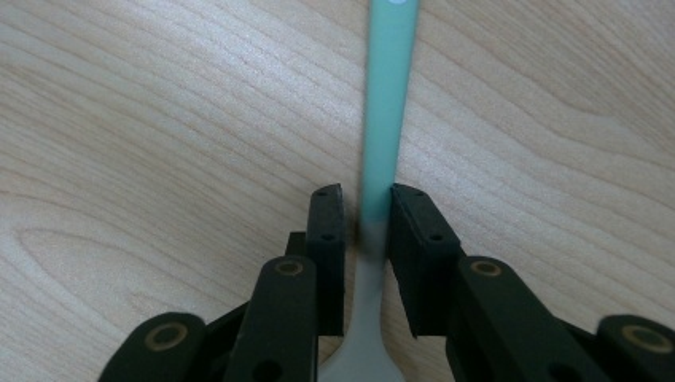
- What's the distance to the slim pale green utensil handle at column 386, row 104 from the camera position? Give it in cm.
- I'd estimate 9 centimetres.
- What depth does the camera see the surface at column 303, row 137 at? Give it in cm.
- 11 centimetres.
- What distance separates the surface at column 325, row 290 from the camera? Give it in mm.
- The depth is 74 millimetres.
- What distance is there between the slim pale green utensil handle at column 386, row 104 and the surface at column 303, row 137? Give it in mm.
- That's roughly 32 millimetres.
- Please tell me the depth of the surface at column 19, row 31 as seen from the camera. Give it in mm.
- It's 106 millimetres away.
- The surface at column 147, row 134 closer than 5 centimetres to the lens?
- nope
